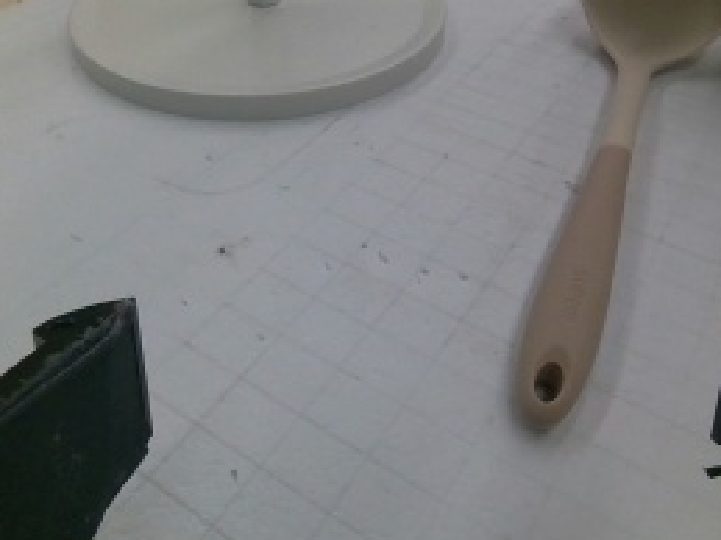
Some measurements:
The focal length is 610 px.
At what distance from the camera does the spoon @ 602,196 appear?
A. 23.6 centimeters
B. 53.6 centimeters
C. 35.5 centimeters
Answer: A
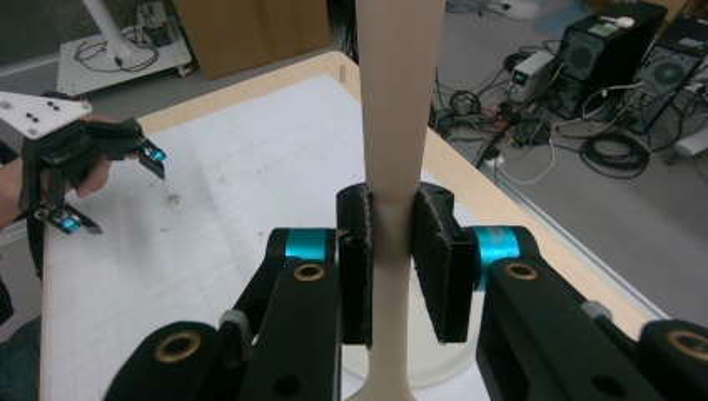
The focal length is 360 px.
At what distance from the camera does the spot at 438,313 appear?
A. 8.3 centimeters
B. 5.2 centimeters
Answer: A
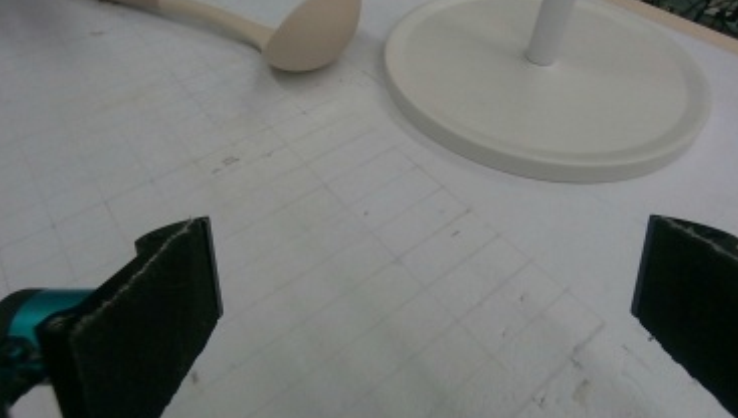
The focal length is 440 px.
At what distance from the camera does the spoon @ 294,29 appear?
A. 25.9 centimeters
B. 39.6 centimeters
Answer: A
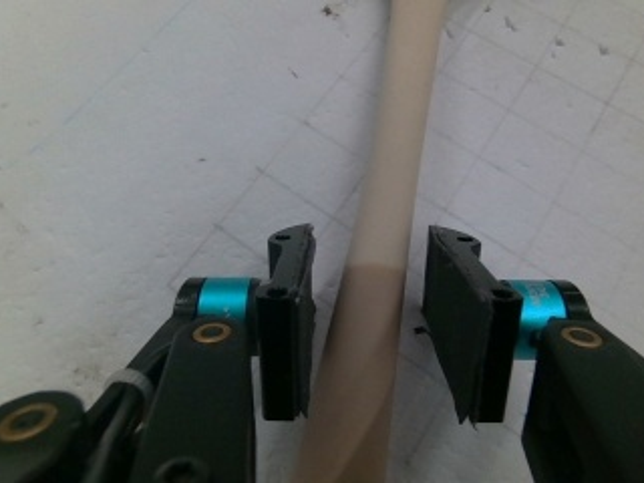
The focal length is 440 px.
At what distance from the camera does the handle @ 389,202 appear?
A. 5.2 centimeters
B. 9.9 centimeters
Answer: B
